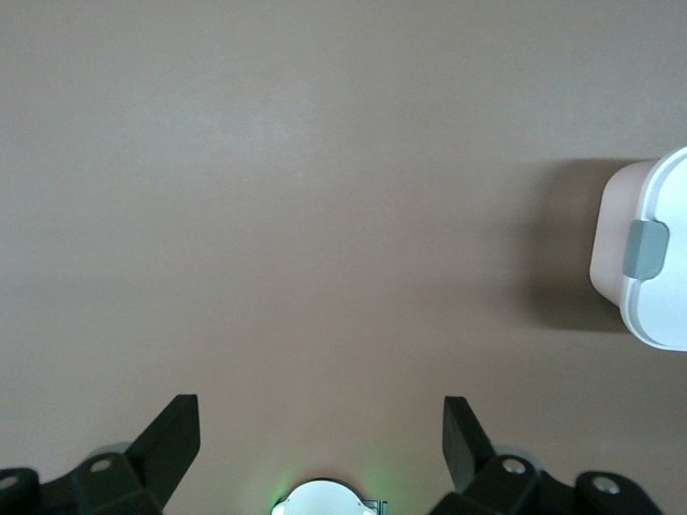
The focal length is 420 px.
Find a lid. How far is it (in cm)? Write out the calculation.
Pixel: (655, 267)
Edge pixels: (653, 168), (653, 346)
Apparent span = 346 - 168 = 178 px
True span ~ 20.3 cm
Distance = focal length * true span / apparent span = 420 * 20.3 / 178 = 47.9 cm
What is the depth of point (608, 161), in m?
0.581
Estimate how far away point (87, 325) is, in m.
0.685
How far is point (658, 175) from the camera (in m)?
0.445
